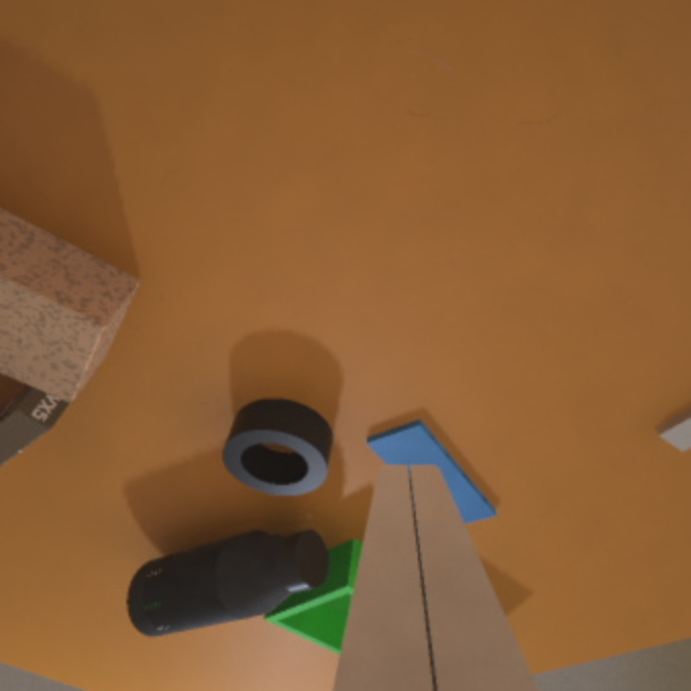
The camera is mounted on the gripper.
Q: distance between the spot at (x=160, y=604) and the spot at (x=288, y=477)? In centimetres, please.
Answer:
13.0
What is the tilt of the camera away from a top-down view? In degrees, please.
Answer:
42
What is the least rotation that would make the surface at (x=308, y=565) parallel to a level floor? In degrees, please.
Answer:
89
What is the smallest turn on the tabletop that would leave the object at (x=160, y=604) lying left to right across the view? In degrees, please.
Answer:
34
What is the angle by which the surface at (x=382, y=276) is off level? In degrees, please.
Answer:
0
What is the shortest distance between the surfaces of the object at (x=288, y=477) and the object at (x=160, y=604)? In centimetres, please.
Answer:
4.0
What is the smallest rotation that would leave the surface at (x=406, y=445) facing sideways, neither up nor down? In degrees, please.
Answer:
90
